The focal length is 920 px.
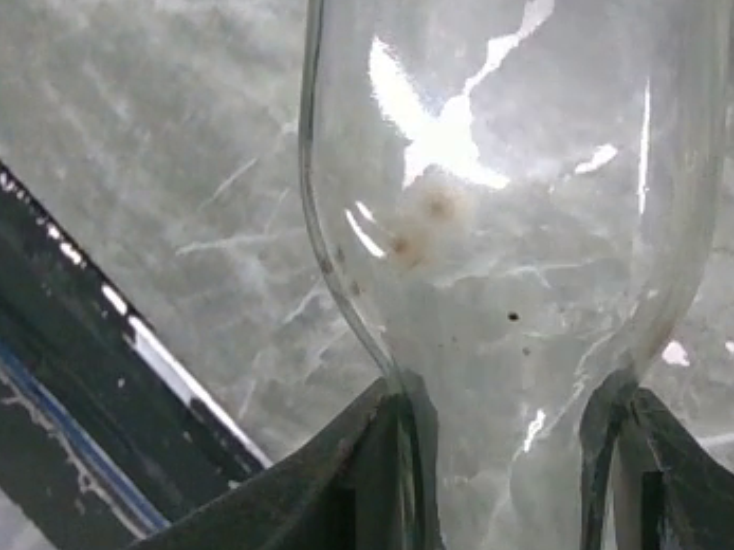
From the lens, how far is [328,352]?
28.7cm

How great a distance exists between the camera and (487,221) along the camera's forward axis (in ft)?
0.479

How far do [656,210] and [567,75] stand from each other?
2.6cm

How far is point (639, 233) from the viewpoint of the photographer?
0.471 ft

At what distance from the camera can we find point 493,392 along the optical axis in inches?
5.96

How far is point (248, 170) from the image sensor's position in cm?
28.1

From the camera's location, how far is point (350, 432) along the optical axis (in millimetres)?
119

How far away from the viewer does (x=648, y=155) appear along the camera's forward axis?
0.462ft

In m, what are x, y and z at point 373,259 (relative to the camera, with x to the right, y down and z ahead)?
(0.002, -0.002, 0.148)

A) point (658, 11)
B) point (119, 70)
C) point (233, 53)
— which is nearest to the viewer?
point (658, 11)

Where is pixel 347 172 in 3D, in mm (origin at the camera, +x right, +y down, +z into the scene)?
(-2, -16, 146)

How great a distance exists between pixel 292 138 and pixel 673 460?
0.187 m

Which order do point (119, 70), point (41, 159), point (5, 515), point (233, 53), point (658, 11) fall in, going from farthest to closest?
point (5, 515), point (41, 159), point (119, 70), point (233, 53), point (658, 11)

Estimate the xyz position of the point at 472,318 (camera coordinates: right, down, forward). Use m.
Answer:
(0.017, 0.007, 0.149)

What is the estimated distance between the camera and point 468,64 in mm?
141

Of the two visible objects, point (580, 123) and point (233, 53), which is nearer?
point (580, 123)

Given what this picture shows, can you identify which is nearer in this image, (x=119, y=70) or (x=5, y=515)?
(x=119, y=70)

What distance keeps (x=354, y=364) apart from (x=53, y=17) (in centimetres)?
13.9

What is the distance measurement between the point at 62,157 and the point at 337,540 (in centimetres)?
25.5

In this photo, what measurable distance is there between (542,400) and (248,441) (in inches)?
7.25

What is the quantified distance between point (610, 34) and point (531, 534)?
8.4cm

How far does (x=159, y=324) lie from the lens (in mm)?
323
